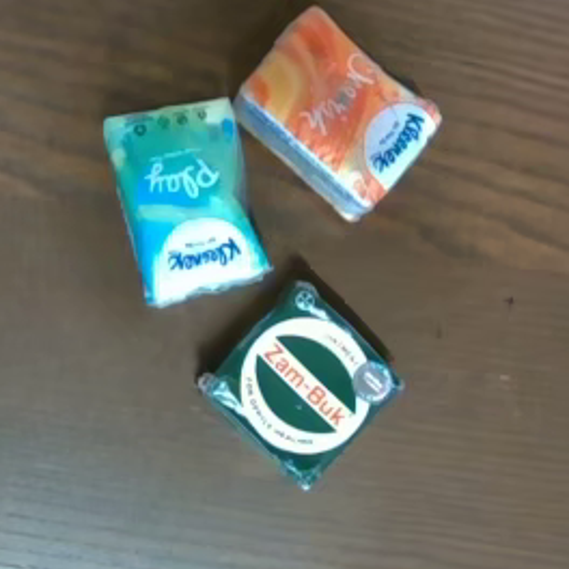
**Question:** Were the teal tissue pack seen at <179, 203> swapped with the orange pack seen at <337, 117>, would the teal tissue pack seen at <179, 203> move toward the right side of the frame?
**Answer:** yes

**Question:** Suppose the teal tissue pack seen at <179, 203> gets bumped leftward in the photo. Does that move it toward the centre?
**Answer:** no

